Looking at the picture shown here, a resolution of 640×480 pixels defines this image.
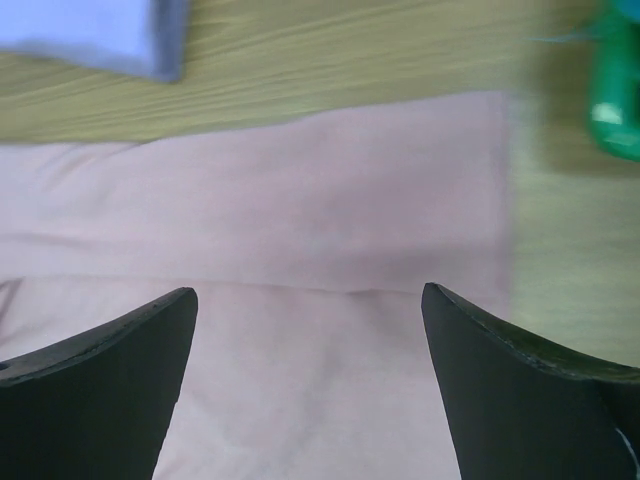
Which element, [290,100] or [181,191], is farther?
[181,191]

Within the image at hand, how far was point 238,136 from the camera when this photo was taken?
0.883 feet

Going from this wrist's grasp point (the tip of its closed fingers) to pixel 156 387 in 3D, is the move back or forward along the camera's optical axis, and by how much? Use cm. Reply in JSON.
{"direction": "back", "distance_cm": 3.7}

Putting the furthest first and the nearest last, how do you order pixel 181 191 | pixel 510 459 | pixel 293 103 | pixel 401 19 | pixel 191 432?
pixel 191 432 → pixel 181 191 → pixel 293 103 → pixel 401 19 → pixel 510 459

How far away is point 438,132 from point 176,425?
31.0 cm

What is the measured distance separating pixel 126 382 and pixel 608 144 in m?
0.226

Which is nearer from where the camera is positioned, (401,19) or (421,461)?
(401,19)

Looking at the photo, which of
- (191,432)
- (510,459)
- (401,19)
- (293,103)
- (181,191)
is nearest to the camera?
(510,459)

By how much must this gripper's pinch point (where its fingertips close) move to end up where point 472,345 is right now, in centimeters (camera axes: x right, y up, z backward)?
(4.4, -0.7, 4.8)

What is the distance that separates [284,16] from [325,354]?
22.3 centimetres

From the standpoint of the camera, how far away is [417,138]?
23.2 cm

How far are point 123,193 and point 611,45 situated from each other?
12.78 inches

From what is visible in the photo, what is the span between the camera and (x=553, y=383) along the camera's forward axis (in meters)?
0.065

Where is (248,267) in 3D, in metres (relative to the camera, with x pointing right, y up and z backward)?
(-0.053, -0.018, -0.284)

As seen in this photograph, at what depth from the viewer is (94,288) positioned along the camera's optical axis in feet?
1.109

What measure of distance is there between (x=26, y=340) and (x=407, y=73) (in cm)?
41.7

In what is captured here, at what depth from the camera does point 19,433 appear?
6.3 cm

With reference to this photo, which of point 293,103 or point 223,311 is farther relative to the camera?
point 223,311

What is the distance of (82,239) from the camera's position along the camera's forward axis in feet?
1.092

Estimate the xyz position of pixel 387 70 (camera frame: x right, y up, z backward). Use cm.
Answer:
(3.8, 10.1, -23.1)

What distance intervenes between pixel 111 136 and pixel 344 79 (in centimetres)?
18.9

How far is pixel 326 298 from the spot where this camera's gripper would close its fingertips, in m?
0.121

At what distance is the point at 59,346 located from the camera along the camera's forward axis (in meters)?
0.089

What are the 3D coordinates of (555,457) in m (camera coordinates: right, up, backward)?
(0.040, -0.037, -0.067)

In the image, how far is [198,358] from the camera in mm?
313

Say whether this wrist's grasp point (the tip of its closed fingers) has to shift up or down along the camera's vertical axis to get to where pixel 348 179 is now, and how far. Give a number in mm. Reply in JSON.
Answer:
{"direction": "up", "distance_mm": 59}

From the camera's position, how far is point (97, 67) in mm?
297
